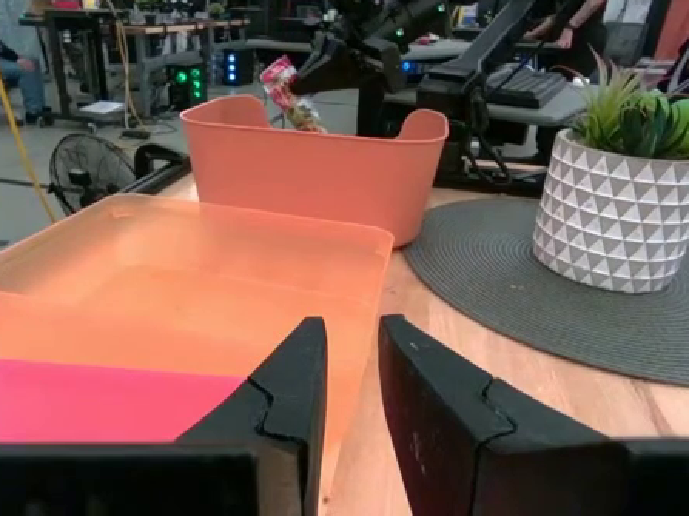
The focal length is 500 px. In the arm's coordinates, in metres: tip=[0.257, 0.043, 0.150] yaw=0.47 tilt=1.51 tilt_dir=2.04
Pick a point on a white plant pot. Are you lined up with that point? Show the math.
White plant pot: pixel (621, 201)
Going straight down, the gripper lands: below the picture
Gap right in the picture: about 0.263 m
Gap up in the picture: about 0.308 m
Picture right, in the arm's axes = (cos(yaw), sin(yaw)) = (cos(0.47), sin(0.47)) = (0.892, 0.453)
Picture up, in the arm's axes = (-sin(yaw), cos(yaw)) = (-0.453, 0.892)
Move = gap right * picture right + gap up * picture up = 0.263 * (0.892, 0.453) + 0.308 * (-0.453, 0.892) = (0.095, 0.394) m
Goal = tip + move = (0.257, 0.043) + (0.095, 0.394) = (0.352, 0.437) m
Length of the move = sqrt(0.095^2 + 0.394^2) = 0.405 m
Lined up (within 0.02 m)? 0.405 >= 0.02, so no
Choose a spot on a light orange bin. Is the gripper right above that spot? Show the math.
Light orange bin: pixel (339, 177)
Going straight down, the gripper lands: below the picture
Gap right in the picture: about 0.027 m
Gap up in the picture: about 0.370 m
Picture right, in the arm's axes = (cos(yaw), sin(yaw)) = (cos(0.47), sin(0.47)) = (0.892, 0.453)
Picture up, in the arm's axes = (-sin(yaw), cos(yaw)) = (-0.453, 0.892)
Move = gap right * picture right + gap up * picture up = 0.027 * (0.892, 0.453) + 0.370 * (-0.453, 0.892) = (-0.144, 0.342) m
Goal = tip + move = (0.257, 0.043) + (-0.144, 0.342) = (0.113, 0.385) m
Length of the move = sqrt((-0.144)^2 + 0.342^2) = 0.371 m
Lined up (within 0.02 m)? 0.371 >= 0.02, so no
